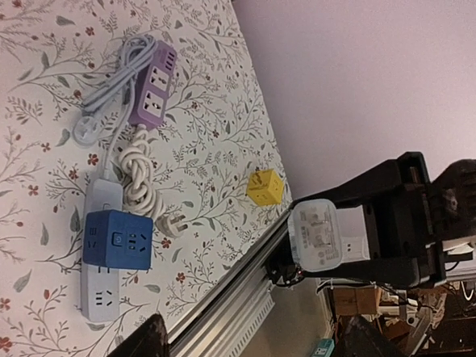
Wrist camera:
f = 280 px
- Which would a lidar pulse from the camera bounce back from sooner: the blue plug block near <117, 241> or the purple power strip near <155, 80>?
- the blue plug block
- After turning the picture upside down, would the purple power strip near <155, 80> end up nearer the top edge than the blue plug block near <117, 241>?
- no
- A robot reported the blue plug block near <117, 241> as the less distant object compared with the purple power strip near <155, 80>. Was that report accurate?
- yes
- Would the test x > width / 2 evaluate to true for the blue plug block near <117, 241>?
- no
